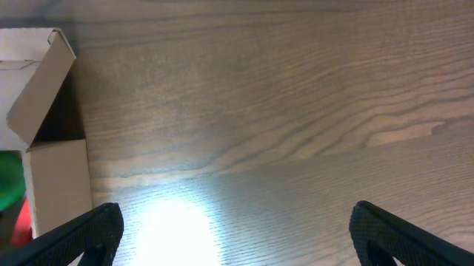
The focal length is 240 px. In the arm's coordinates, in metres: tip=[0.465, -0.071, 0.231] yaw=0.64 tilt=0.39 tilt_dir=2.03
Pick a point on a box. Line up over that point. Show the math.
Box: pixel (33, 41)
Where the gripper would land: (223, 148)
Gap right in the picture ≈ -0.223 m
Gap up in the picture ≈ 0.131 m
Picture right, in the arm's axes = (cos(yaw), sin(yaw)) = (cos(0.64), sin(0.64)) = (0.802, 0.597)
Picture up, in the arm's axes = (-sin(yaw), cos(yaw)) = (-0.597, 0.802)
Move = gap right × picture right + gap up × picture up = -0.223 × (0.802, 0.597) + 0.131 × (-0.597, 0.802) = (-0.257, -0.028) m
Goal = tip + move = (0.465, -0.071) + (-0.257, -0.028) = (0.208, -0.099) m
Distance to move = √((-0.257)² + (-0.028)²) = 0.259 m
Lined up to begin with (within 0.02 m)? 0.259 ≥ 0.02, so no
